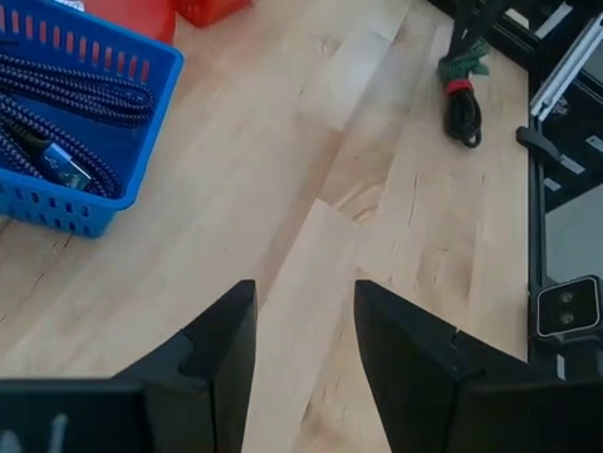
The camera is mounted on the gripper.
What two moves in the plane at right angles to the fingers would put the TCP in line with the USB plug located at [64, 164], in cm? A rough figure will do. Just the number. Count right and down as positive. -> -11, -2
How far should the end effector advance along its axis to be level with the USB plug located at [64, 164], in cm? A rough figure will do. Just the number. -> 9
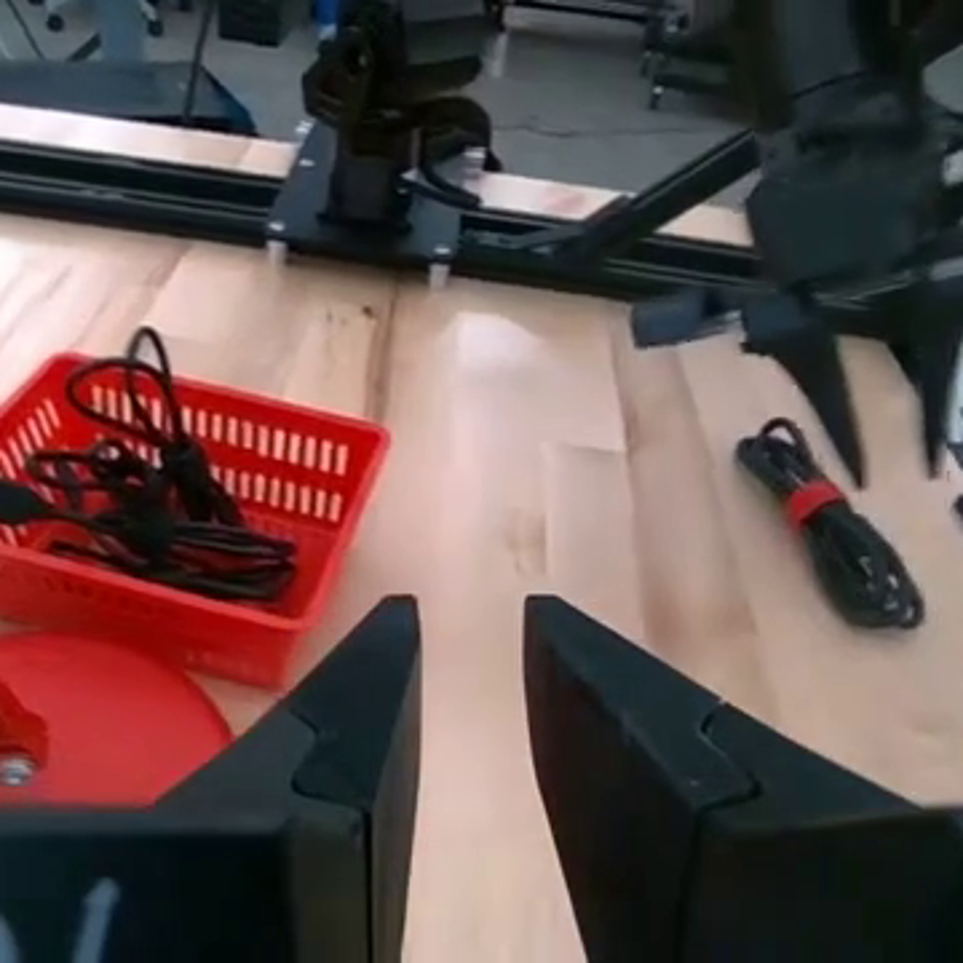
How far should the end effector advance along its axis to be level with the red basket located at [164, 522], in cm? A rough figure will do. Just the number. -> 20
